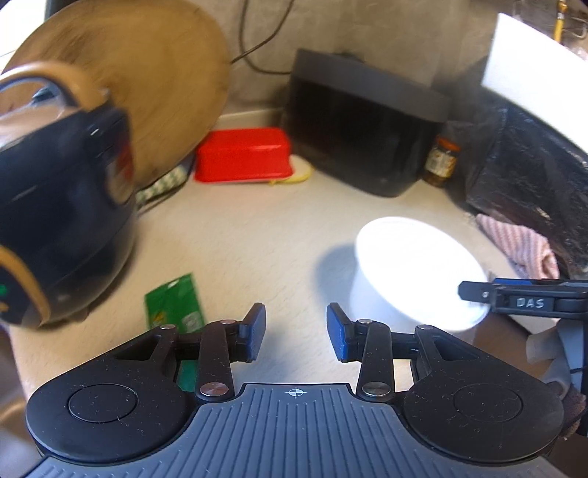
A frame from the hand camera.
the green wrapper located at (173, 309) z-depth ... 9.3in.
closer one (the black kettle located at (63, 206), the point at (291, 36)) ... The black kettle located at (63, 206).
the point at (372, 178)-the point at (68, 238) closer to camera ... The point at (68, 238).
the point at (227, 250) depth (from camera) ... 12.4in.
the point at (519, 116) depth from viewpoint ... 14.5in.
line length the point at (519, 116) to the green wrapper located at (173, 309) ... 25.4in.
